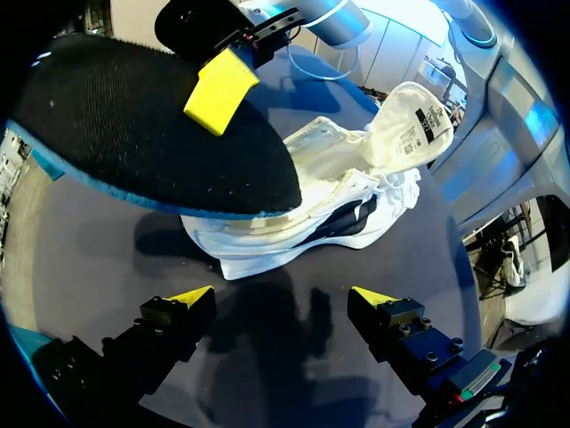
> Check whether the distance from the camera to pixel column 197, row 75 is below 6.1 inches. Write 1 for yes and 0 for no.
1
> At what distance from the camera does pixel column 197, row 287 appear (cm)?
The camera is 17.6 centimetres from pixel column 197, row 287.
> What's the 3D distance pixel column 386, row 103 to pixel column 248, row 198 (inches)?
approx 5.7 inches
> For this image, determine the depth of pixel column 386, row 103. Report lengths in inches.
About 4.8 inches from the camera.
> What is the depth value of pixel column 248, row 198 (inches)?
Depth: 3.0 inches.
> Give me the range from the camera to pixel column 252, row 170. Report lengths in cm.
8.3 centimetres or so.
